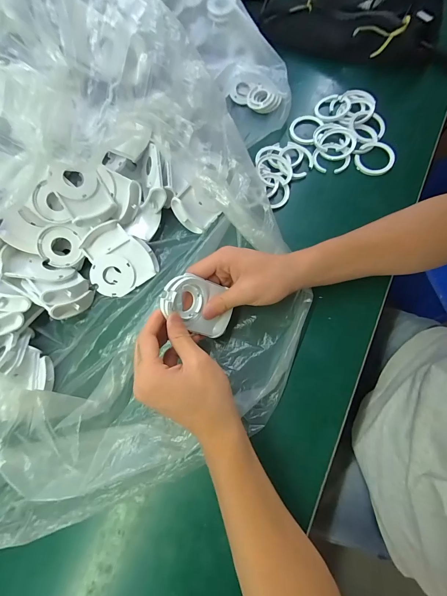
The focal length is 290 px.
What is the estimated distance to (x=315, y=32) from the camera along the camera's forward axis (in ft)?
1.560

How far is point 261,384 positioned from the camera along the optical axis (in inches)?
12.35

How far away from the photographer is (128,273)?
37.9 cm

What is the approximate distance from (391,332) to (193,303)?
385mm

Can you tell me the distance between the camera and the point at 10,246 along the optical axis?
357 mm

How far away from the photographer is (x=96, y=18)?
0.337m

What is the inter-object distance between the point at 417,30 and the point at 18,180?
602 mm

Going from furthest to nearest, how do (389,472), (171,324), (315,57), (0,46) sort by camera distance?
(315,57) → (389,472) → (0,46) → (171,324)

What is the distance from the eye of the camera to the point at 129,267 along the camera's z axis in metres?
0.378

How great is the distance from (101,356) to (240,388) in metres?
0.175

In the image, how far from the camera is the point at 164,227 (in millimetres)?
405

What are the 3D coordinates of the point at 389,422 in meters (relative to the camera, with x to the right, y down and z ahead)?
(0.238, 0.179, 0.419)

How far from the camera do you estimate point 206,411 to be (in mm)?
246

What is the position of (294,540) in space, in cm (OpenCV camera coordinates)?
(6.1, 20.7, 24.8)

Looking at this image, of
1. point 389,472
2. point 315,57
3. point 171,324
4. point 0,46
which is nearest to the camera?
point 171,324

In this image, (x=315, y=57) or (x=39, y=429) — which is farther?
(x=315, y=57)

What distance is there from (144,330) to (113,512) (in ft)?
0.664

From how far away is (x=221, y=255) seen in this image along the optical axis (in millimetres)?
302

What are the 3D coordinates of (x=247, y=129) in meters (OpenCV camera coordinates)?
(0.039, -0.266, 0.459)

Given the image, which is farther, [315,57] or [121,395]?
[315,57]

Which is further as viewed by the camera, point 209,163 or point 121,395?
point 209,163

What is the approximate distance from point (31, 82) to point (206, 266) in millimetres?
237

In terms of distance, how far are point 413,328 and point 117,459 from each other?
48.2 centimetres
